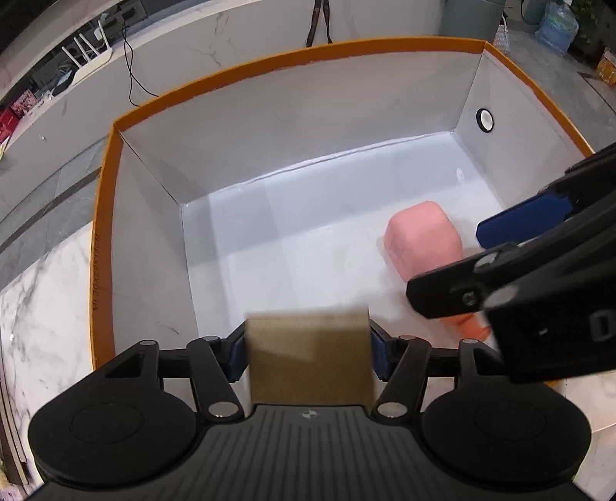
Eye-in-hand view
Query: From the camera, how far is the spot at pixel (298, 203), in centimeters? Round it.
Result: 23 cm.
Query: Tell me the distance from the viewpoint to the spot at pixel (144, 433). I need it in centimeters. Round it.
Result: 4 cm.
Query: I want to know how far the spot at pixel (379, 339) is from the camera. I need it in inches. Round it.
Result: 4 in.
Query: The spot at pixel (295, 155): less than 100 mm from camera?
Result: No.
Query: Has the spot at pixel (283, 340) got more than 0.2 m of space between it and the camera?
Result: No.
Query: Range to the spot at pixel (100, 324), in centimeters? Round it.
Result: 10 cm.
